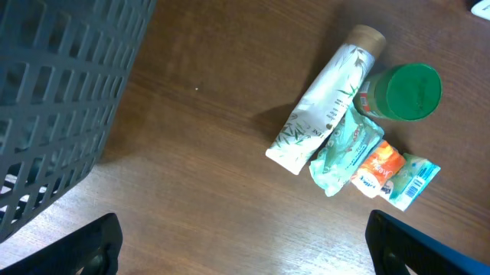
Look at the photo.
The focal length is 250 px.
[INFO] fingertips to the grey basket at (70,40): 121mm left; 58mm up; 113mm forward.
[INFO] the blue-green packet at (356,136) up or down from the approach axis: Down.
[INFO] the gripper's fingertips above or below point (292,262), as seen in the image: Above.
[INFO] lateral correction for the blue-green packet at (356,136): Right.
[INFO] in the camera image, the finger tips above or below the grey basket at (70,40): Below.
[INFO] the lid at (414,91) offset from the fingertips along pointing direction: 205mm.
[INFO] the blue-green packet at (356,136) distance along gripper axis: 226mm.
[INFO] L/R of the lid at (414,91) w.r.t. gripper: Right.
